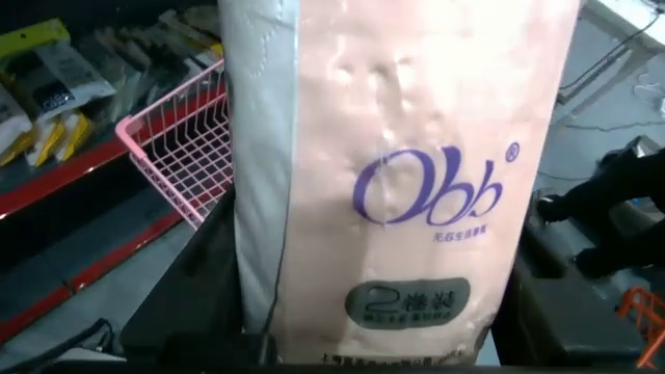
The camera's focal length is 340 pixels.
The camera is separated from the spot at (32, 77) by 27 inches.
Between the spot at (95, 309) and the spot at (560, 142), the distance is 85 inches.
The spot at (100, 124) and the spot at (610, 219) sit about 71 inches from each other.
